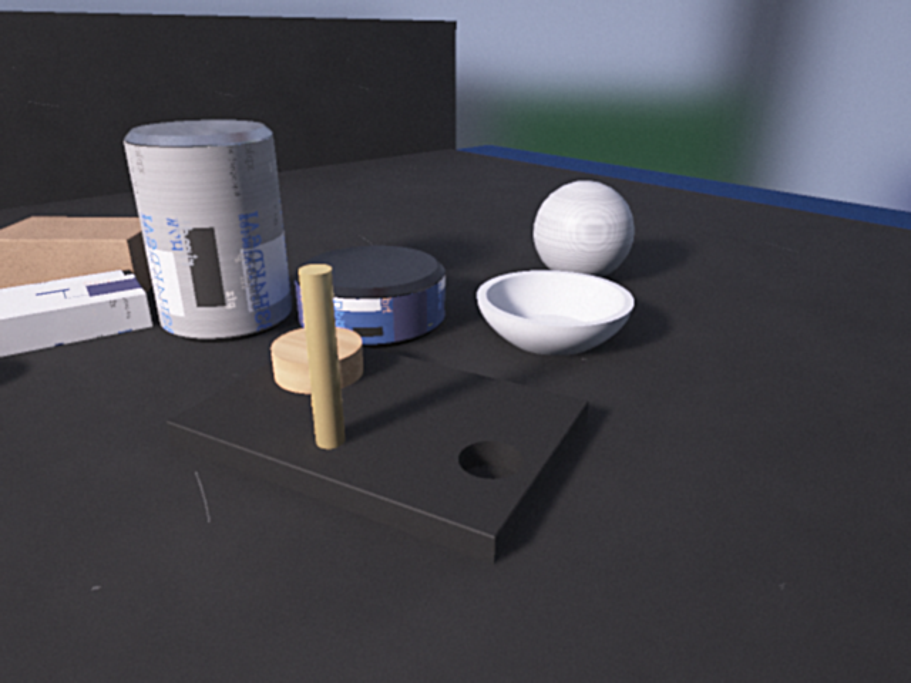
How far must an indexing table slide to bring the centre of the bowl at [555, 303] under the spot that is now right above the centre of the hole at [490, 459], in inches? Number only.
5.6
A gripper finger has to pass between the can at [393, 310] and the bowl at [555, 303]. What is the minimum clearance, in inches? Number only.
0.8
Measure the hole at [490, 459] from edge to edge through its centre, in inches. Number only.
1.0
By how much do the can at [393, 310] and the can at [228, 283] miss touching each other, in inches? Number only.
0.3
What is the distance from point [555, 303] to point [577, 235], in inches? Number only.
2.0
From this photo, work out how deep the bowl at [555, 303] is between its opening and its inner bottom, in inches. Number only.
0.8
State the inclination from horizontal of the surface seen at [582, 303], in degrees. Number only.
50
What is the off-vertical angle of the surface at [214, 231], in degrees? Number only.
0
